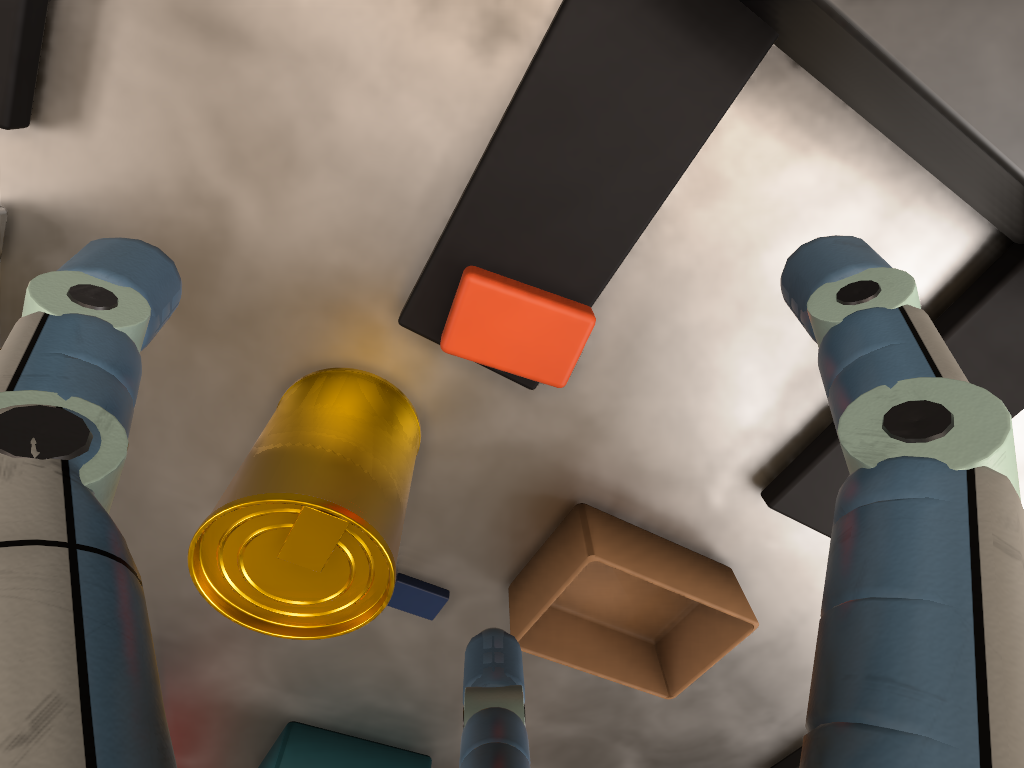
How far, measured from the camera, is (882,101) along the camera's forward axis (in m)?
0.160

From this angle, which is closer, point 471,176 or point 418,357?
point 471,176

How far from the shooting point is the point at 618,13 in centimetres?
15.6

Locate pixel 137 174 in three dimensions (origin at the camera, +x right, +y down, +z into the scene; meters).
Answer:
(-0.126, -0.070, 0.183)

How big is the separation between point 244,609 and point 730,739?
351 mm

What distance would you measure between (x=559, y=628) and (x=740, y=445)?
13.1 cm

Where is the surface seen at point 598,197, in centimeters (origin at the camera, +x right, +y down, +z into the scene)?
(2.9, -6.2, 18.1)

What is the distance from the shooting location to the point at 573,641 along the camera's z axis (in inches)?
11.04

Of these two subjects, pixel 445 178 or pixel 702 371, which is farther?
pixel 702 371

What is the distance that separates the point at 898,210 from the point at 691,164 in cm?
8.1

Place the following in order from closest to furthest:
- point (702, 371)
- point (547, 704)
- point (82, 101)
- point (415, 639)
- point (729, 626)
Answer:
point (82, 101), point (702, 371), point (729, 626), point (415, 639), point (547, 704)

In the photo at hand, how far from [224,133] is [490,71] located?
8.9cm

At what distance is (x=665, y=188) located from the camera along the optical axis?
181 millimetres

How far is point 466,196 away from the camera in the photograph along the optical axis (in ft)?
0.588

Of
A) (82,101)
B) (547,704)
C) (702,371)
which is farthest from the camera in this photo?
(547,704)

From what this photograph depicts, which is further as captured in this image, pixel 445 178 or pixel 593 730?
pixel 593 730

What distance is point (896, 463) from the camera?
6.4cm

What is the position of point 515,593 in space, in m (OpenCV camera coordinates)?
(0.002, 0.106, 0.276)

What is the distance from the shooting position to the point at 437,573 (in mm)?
282

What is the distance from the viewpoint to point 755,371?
0.756 feet

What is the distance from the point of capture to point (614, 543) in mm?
247

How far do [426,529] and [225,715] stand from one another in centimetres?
20.1

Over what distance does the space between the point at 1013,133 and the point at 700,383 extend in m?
0.122
